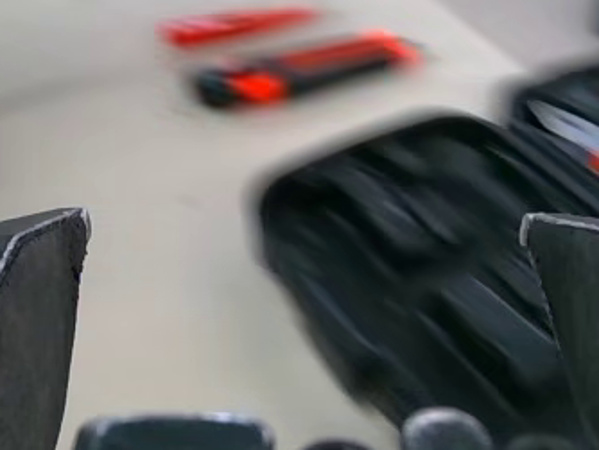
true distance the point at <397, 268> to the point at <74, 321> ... 0.215 metres.
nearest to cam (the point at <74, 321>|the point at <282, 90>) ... The point at <74, 321>.
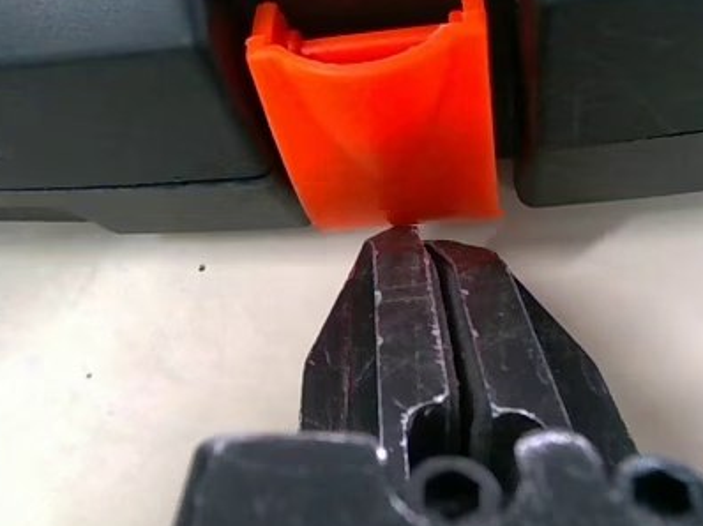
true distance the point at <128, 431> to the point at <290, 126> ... 0.064 metres.
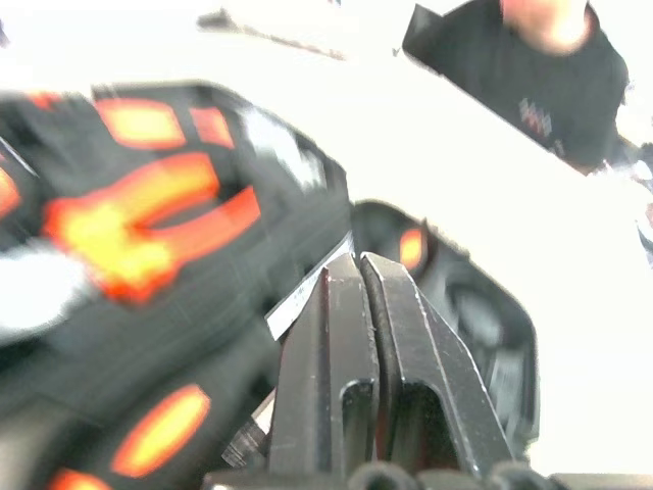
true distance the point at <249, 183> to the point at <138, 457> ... 0.145 metres.
